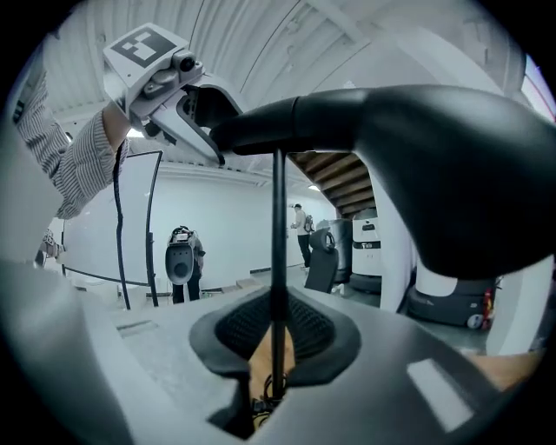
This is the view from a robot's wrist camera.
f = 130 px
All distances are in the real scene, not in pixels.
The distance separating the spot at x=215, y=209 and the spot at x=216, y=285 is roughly 174 centimeters.
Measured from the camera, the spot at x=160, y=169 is 216 centimeters away.
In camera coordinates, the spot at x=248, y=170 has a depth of 273 centimeters.
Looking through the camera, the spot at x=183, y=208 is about 249 centimeters away.
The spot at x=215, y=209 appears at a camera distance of 286 centimeters.
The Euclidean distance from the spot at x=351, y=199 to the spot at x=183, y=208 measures 364 centimeters.
